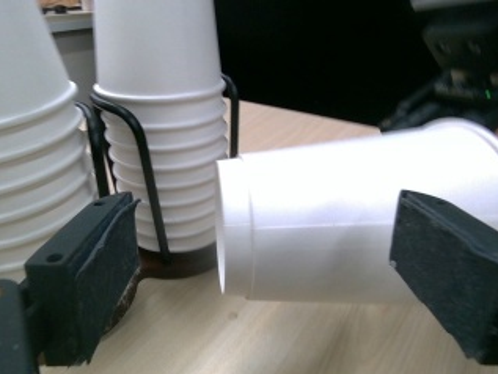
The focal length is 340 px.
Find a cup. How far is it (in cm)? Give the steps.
Pixel: (308, 197)
Edges: (358, 139), (387, 301)
Size in the image = √((387 - 358)² + (301 - 139)²) = 165 px
True size ≈ 6.6 cm
Depth = focal length · true size / size in the image = 340 · 6.6 / 165 = 13.6 cm
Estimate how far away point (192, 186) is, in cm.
23.6
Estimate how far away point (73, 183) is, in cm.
18.2
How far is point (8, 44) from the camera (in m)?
0.141
